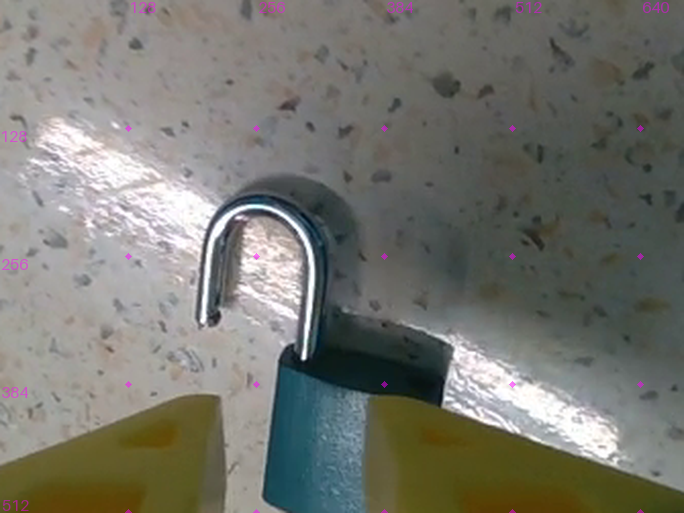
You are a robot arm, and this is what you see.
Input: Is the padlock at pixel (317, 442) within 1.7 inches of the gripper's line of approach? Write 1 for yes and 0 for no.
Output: 1
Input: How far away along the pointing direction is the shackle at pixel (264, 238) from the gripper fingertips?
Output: 1.4 inches.
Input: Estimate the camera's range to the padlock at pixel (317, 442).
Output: 4.6 inches.
